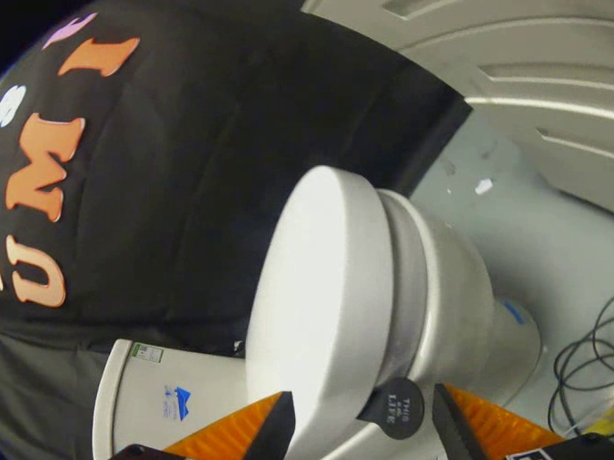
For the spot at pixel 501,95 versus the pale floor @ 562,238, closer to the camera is the spot at pixel 501,95.
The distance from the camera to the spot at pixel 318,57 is 91.0 centimeters.
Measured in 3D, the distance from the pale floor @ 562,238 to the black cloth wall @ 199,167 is 115.5 centimeters.
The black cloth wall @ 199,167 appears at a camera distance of 99.9 centimeters.
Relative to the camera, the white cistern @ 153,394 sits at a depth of 42.5 centimeters.
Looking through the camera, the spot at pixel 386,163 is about 121.3 centimeters away.
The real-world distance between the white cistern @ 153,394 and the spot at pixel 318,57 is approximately 123.9 centimeters.
